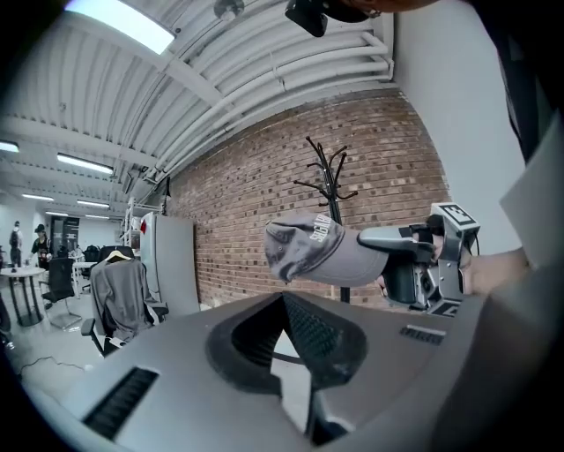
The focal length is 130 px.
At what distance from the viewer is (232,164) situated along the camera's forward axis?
1.479 meters

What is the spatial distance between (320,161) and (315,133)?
323 mm

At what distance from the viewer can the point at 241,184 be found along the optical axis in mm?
1389

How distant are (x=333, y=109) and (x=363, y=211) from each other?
1076 mm

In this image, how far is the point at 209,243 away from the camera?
1.529 metres

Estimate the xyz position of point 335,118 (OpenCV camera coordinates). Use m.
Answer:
(0.510, -1.030, 1.026)

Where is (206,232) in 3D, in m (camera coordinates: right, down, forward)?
(-0.957, 0.082, 1.562)

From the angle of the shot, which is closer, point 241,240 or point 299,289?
point 299,289

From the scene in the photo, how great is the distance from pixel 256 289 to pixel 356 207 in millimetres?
1152

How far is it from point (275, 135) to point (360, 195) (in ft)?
3.484

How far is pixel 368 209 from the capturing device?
89.3 cm

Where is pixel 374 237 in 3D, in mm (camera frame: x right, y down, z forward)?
(132, 16, 168)

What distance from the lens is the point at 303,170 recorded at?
1.122 metres

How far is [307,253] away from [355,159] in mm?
1116

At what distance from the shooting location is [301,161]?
3.715 ft

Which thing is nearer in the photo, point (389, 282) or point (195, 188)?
point (389, 282)

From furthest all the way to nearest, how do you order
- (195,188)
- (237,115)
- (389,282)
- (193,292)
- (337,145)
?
(195,188), (193,292), (237,115), (337,145), (389,282)

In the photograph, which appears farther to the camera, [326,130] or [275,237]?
[326,130]

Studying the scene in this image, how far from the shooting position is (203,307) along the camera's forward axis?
4.936ft

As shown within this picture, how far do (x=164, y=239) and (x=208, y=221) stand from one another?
572 mm

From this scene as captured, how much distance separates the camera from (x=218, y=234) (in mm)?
1467

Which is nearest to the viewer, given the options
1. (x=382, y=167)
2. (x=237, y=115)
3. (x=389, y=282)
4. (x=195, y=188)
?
(x=389, y=282)

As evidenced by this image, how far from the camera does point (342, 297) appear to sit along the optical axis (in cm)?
64.9
